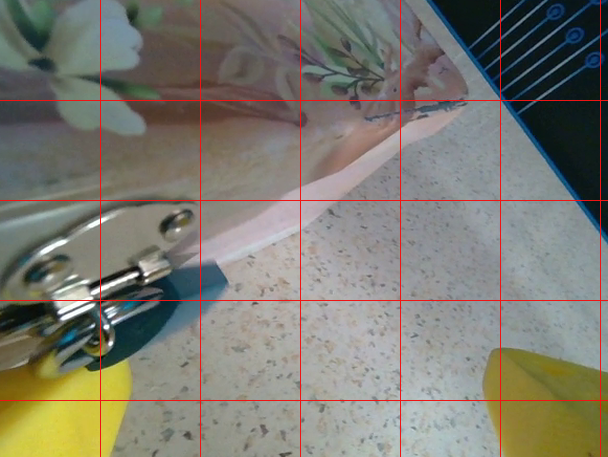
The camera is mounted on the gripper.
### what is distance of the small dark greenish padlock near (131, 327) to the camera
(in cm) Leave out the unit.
7.7

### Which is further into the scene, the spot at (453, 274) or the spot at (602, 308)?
spot at (602, 308)

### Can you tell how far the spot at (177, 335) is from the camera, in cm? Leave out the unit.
12.4

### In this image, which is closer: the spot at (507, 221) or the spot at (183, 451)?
spot at (183, 451)

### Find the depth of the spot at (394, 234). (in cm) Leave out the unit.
21.7

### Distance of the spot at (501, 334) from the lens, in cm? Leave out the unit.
23.3

